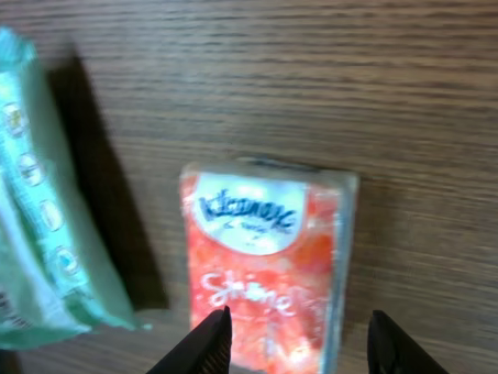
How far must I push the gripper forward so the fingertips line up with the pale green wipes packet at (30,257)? 0.052 m
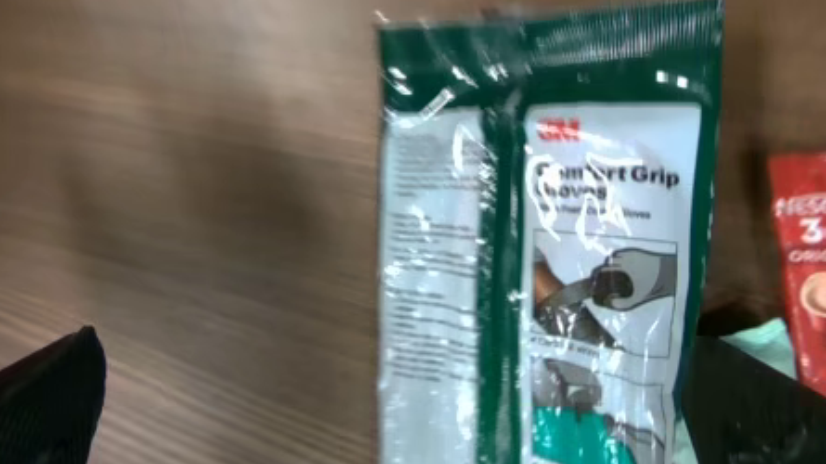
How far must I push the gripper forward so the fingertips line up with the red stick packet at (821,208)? 0.114 m
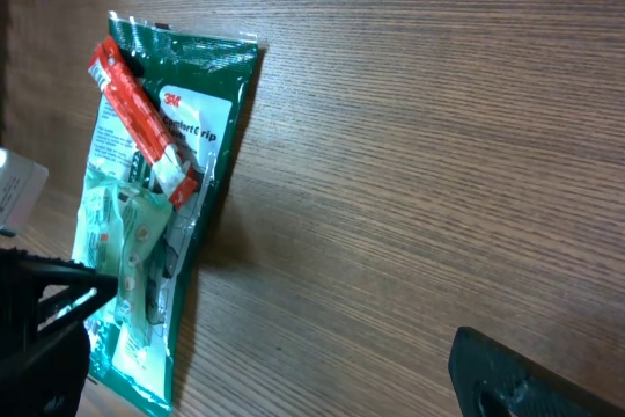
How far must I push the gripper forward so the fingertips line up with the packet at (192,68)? 0.209 m
